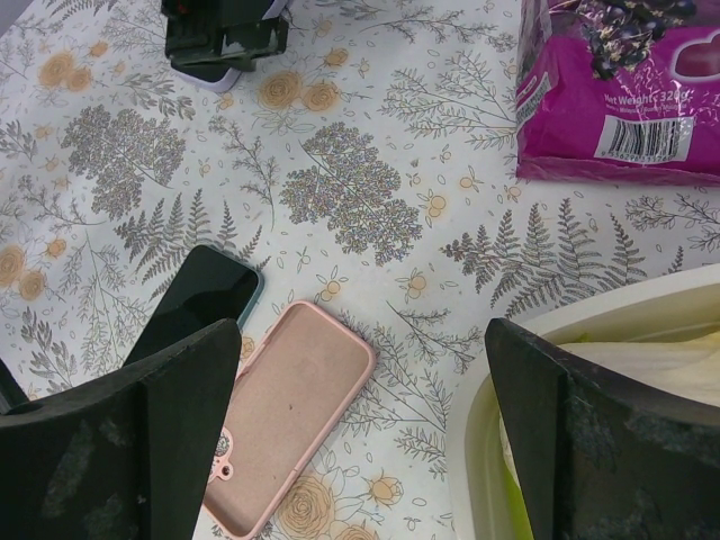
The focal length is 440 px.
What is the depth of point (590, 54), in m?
0.240
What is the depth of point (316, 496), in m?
0.282
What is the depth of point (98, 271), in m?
0.379
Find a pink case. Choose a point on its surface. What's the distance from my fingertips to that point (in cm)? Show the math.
Where the fingertips would meet: at (359, 332), depth: about 14.9 cm
Pink case: at (308, 368), depth: about 30.2 cm
Forward = object depth - fingertip depth = 30.2 - 14.9 = 15.3 cm
Right of the fingertips: about -3.6 cm
Down from the fingertips: about 4.5 cm
Distance = sqrt(forward^2 + right^2 + down^2) = sqrt(15.3^2 + (-3.6)^2 + 4.5^2) = 16.3 cm
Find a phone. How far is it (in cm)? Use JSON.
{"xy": [214, 287], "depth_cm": 33.4}
